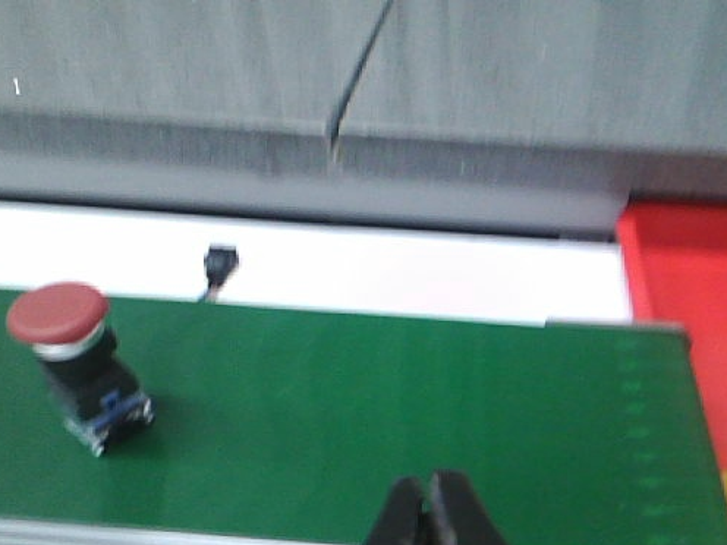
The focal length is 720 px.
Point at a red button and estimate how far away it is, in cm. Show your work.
Pixel: (60, 314)
Opposite edges: (8, 313), (104, 313)
Size in pixels = 104 - 8 = 96 px
Real size ≈ 3.7 cm
Distance = focal length · real size / size in pixels = 720 · 3.7 / 96 = 27.8 cm
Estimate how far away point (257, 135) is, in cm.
51.8
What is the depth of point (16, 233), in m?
0.57
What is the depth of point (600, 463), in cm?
33.2
